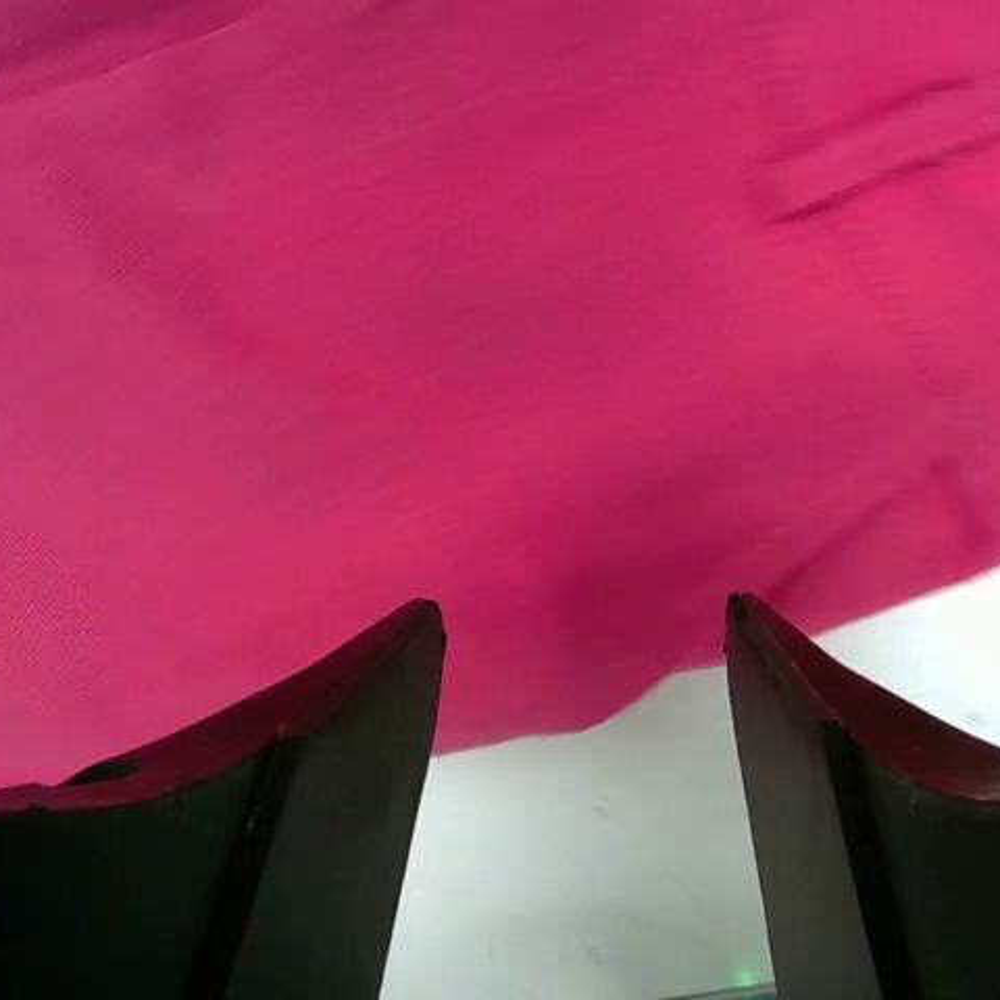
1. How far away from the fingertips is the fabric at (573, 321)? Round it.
Around 9 cm.
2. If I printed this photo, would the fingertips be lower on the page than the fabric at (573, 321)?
Yes.
